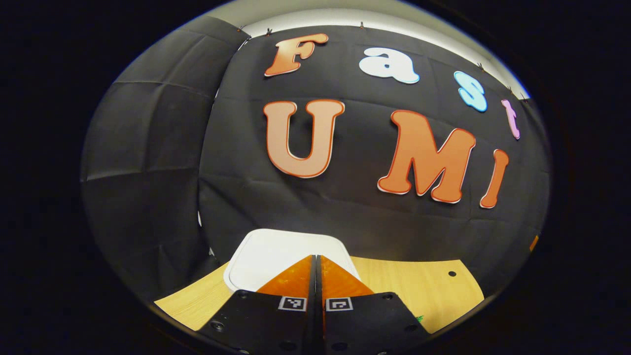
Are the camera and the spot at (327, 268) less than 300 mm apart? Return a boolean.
True
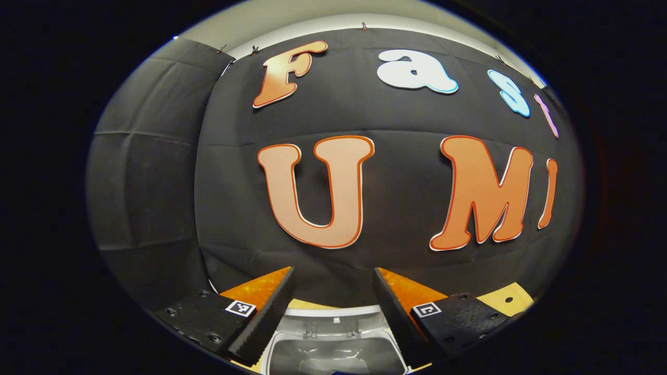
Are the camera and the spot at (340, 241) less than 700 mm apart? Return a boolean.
True
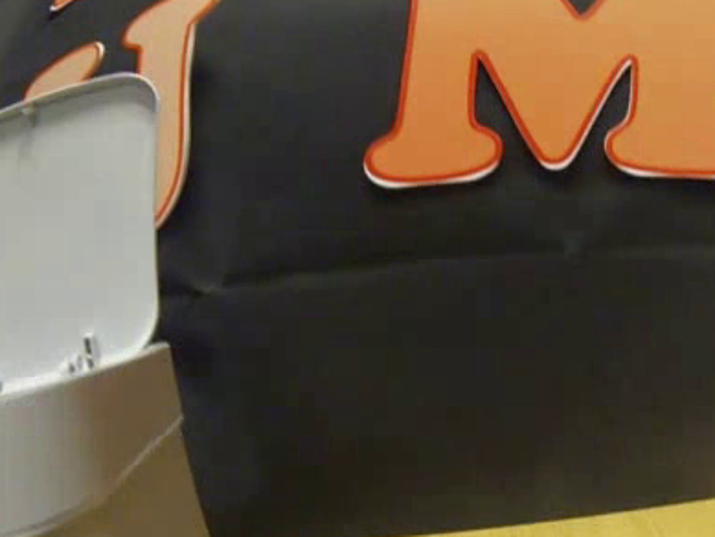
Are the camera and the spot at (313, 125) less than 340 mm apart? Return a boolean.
False
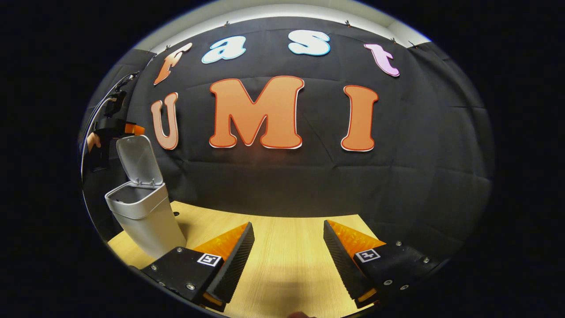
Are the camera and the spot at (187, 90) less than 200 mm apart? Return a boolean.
False
